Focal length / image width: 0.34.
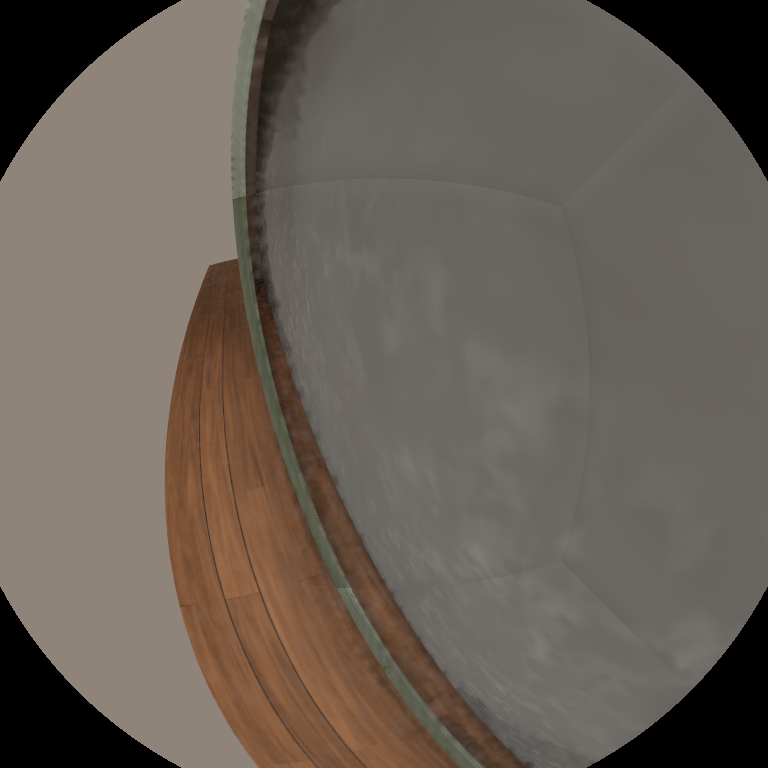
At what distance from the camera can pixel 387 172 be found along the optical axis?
0.15 m

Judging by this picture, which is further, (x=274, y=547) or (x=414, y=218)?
(x=274, y=547)

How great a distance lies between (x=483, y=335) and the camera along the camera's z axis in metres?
0.12

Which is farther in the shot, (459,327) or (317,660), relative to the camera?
(317,660)

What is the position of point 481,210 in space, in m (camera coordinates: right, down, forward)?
(0.045, -0.081, 0.097)

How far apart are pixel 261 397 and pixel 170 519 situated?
704 mm

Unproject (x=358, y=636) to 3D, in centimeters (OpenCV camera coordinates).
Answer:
(-7.4, 73.2, 50.4)

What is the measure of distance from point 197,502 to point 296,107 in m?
1.21

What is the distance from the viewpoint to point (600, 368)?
7.2 centimetres

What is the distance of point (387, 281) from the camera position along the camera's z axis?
194 millimetres

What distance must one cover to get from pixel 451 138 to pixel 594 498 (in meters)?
0.19

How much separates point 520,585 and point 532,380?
0.488 ft

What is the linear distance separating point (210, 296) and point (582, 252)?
2.66 m

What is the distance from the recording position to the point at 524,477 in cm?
11.8

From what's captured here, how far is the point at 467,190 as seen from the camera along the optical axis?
0.325 ft

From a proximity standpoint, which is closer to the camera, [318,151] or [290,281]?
[318,151]

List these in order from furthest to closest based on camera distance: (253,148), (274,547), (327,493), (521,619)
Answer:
(253,148), (327,493), (274,547), (521,619)

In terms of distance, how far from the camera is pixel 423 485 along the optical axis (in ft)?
0.76

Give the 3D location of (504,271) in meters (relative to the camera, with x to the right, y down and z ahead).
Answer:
(0.053, -0.050, 0.100)

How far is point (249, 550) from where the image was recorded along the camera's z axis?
65.7cm

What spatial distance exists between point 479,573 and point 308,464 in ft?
2.82

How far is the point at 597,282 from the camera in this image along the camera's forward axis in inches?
2.53

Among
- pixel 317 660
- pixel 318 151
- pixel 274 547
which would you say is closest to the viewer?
pixel 318 151
